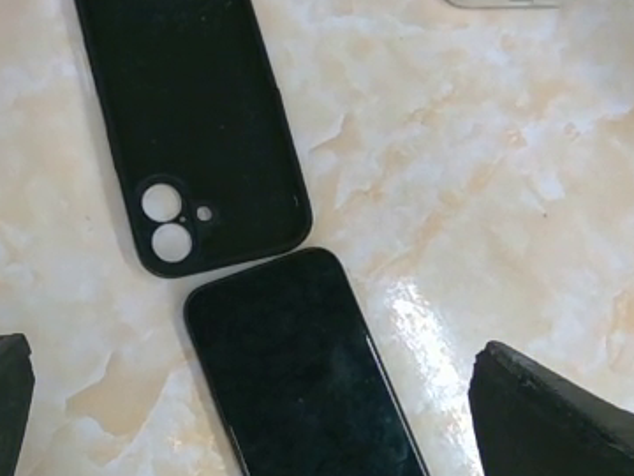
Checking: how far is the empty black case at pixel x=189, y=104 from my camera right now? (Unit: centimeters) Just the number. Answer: 33.1
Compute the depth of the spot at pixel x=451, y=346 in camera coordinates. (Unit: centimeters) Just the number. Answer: 33.7
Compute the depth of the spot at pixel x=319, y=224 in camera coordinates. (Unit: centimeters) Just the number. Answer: 33.6
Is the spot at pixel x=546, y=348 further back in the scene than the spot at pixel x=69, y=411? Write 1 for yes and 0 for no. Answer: 1
